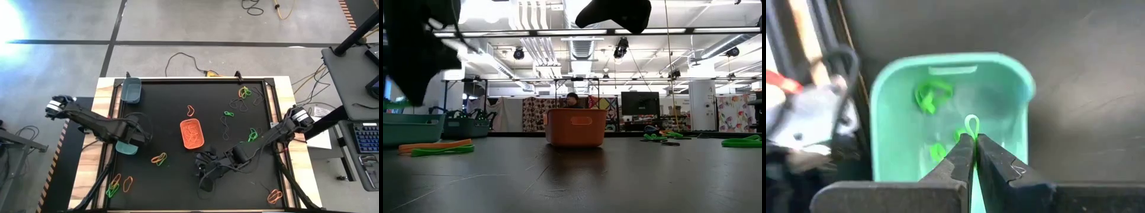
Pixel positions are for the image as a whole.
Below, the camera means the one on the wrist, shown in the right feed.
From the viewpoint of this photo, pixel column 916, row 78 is 5.9 inches away.
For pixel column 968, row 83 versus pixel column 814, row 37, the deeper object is pixel column 814, row 37.
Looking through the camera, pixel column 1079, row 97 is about 6.2 inches away.
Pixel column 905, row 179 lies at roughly 6.0 inches from the camera.
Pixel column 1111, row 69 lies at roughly 6.0 inches from the camera.
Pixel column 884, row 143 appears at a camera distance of 5.2 inches.
